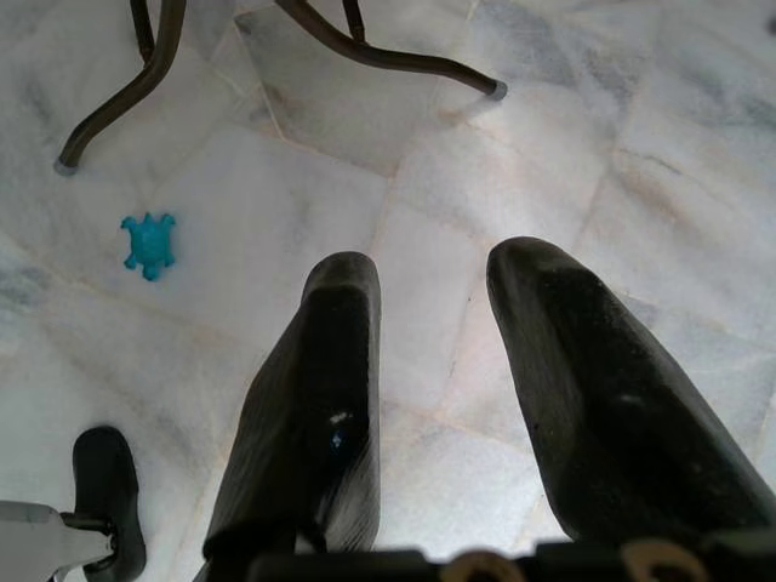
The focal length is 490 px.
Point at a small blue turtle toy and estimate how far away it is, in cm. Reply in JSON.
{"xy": [148, 244], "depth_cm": 65.4}
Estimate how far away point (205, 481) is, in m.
0.63
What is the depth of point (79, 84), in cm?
71.1
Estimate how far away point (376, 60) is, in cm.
56.6
